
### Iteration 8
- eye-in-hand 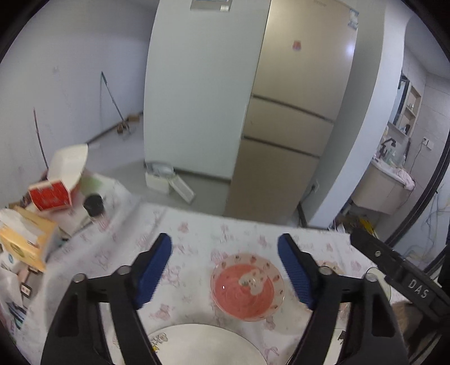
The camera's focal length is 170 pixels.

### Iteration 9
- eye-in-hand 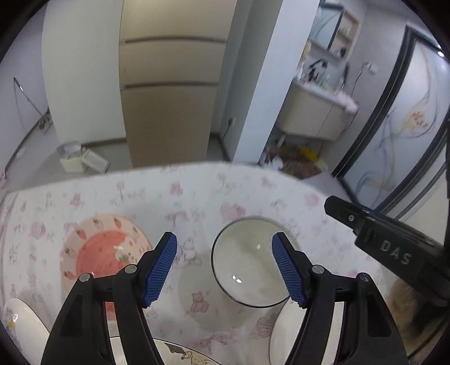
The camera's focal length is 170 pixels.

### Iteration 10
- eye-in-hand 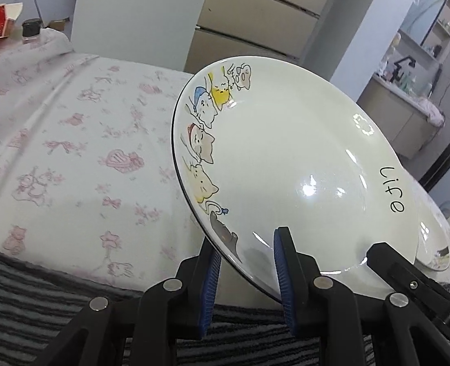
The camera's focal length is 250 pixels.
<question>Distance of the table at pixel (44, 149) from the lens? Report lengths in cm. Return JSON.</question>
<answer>{"estimate_cm": 24.5}</answer>
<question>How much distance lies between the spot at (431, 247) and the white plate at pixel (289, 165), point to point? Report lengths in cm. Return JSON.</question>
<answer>{"estimate_cm": 37.0}</answer>
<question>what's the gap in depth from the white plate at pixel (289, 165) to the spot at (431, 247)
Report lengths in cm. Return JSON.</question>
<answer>{"estimate_cm": 12.6}</answer>
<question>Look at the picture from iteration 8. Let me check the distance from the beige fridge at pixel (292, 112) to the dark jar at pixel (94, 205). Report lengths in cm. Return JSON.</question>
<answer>{"estimate_cm": 94.8}</answer>
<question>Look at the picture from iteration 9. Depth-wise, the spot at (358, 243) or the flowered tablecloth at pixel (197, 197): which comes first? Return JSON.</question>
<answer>{"estimate": "spot at (358, 243)"}</answer>
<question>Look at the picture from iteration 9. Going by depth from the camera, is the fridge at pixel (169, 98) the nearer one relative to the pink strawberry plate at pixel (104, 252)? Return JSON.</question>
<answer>{"estimate": false}</answer>
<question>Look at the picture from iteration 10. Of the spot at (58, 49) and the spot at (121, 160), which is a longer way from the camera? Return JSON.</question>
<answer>{"estimate": "spot at (58, 49)"}</answer>
